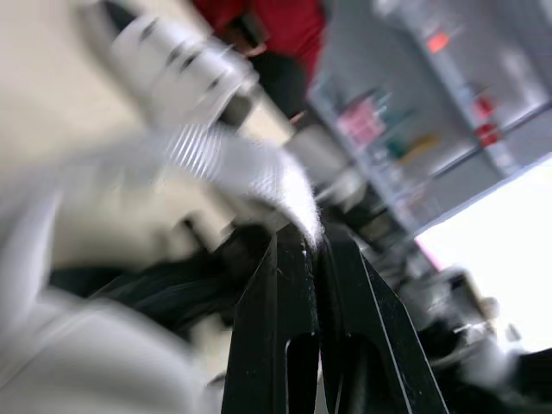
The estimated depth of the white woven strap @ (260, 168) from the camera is 3.0 inches.
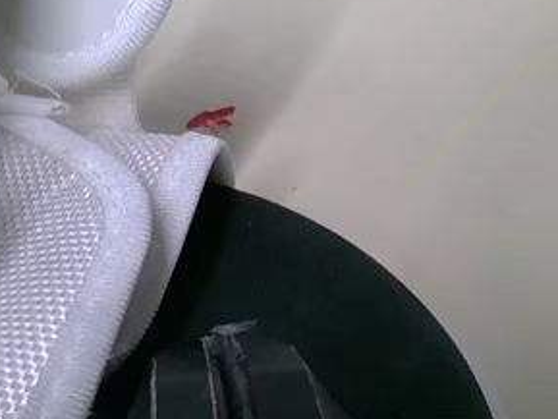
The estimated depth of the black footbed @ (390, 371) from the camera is 4.1 inches.
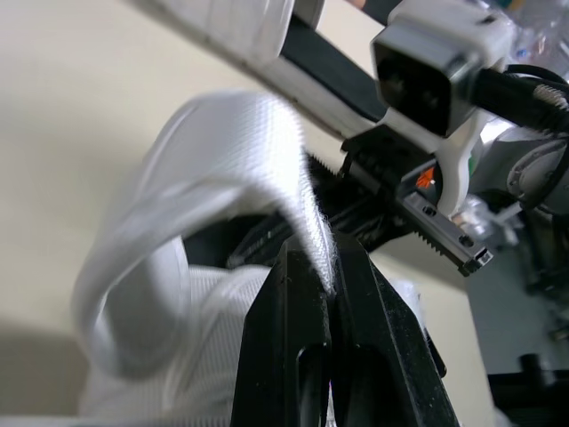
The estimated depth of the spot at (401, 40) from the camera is 5.3 inches.
